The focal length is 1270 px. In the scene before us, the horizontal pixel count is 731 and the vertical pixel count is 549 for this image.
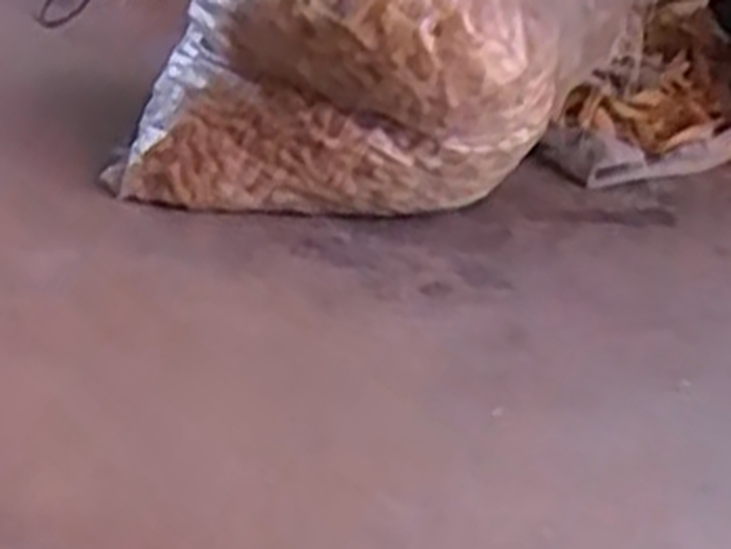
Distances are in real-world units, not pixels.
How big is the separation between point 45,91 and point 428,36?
0.744m

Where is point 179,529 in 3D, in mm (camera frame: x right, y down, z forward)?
(-137, 187, 938)

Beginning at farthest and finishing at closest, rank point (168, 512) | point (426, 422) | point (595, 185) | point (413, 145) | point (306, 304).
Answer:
point (595, 185), point (413, 145), point (306, 304), point (426, 422), point (168, 512)

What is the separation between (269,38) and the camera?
1.417 m

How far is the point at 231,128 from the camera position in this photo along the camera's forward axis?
1442 millimetres

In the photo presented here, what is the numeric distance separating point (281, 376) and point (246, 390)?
3.8 cm

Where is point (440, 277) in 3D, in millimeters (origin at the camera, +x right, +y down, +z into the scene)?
(80, 3, 1363)

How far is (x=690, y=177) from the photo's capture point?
1710 millimetres

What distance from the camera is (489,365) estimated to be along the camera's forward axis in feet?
3.984

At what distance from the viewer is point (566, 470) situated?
1094mm

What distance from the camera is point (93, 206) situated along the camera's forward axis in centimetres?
145.1

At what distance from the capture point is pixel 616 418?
120.0 centimetres

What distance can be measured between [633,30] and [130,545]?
0.933 meters

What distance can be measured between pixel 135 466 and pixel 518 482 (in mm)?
314

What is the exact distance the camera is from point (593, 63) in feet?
5.280

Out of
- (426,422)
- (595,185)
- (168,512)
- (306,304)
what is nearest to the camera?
(168,512)

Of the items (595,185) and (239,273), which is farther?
(595,185)

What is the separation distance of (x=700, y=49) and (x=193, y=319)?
1101 millimetres

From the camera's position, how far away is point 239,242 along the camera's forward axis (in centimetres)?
137.9

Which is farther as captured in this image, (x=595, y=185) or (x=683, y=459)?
(x=595, y=185)

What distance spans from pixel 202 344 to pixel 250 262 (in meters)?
0.173

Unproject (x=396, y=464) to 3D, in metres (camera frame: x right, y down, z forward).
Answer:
(0.025, 0.152, 1.030)

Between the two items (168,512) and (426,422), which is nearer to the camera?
(168,512)
